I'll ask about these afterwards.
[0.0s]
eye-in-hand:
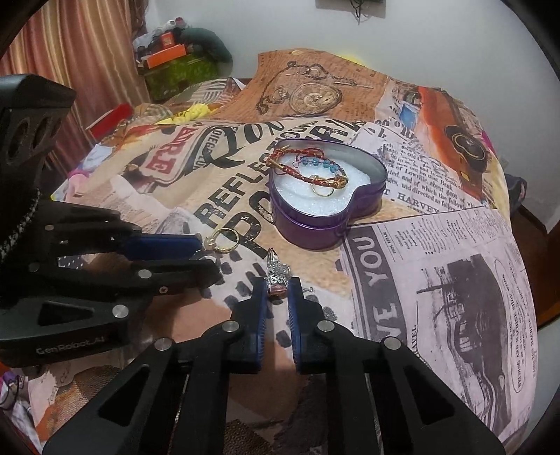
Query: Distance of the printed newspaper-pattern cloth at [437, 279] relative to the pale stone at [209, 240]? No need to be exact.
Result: about 17cm
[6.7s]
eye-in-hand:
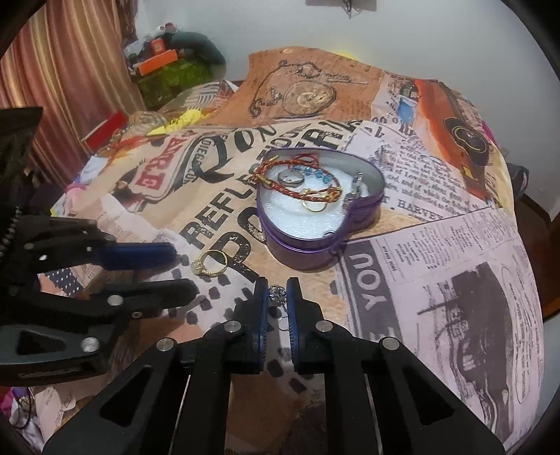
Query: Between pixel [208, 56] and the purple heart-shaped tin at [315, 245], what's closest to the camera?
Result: the purple heart-shaped tin at [315, 245]
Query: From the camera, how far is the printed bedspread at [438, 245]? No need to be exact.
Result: about 14cm
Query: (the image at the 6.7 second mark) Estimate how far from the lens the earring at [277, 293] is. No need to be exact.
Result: about 13cm
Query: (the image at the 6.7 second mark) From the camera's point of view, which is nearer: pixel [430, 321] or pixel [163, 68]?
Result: pixel [430, 321]
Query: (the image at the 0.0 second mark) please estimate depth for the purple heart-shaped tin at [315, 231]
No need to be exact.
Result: about 14cm
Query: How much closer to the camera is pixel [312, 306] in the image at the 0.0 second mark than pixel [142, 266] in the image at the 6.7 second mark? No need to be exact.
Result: 3cm
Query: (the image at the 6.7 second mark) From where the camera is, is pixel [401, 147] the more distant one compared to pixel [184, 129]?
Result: no
